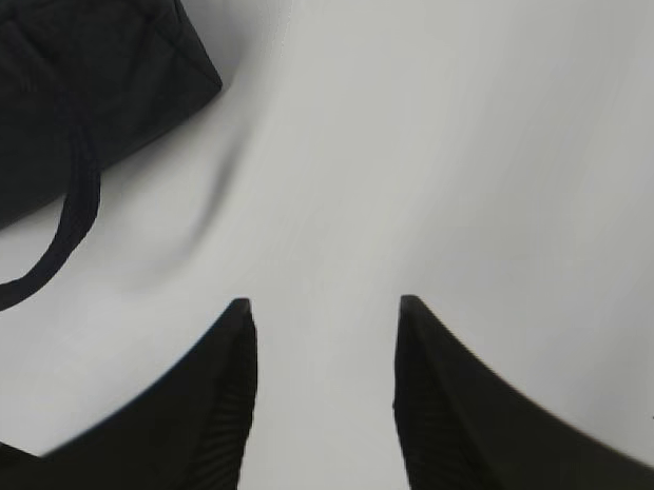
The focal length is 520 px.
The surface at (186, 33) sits 0.31 meters from the camera.
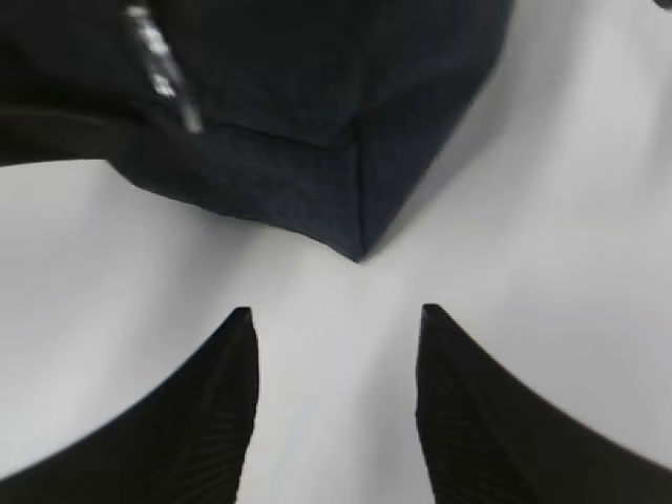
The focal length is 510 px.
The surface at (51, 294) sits 0.25 meters from the camera.
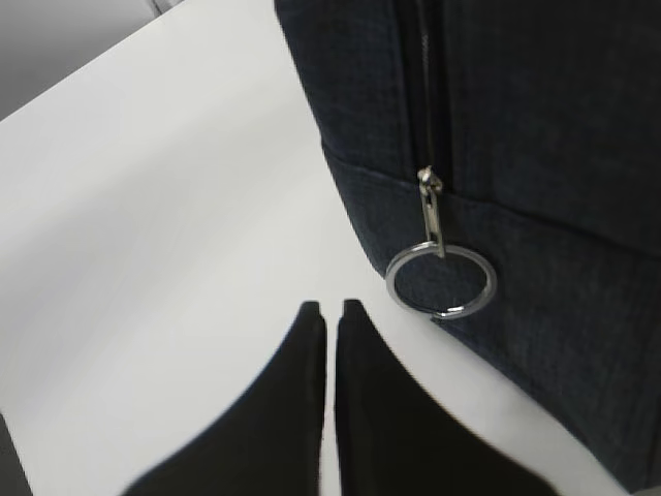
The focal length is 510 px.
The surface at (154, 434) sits 0.21 meters from the camera.
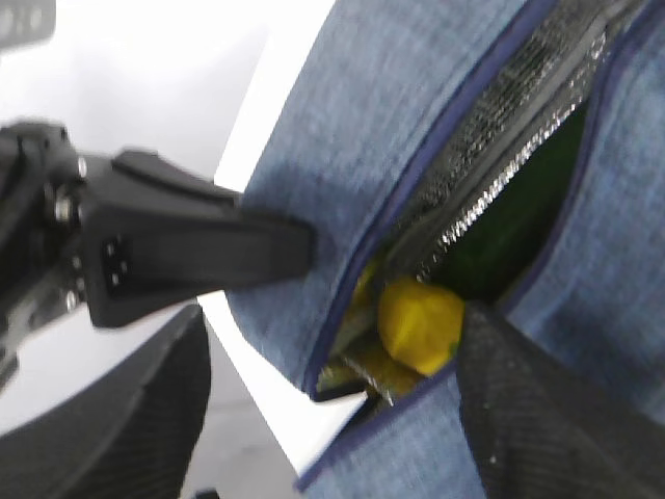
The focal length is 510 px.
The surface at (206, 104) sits 0.61 meters from the camera.
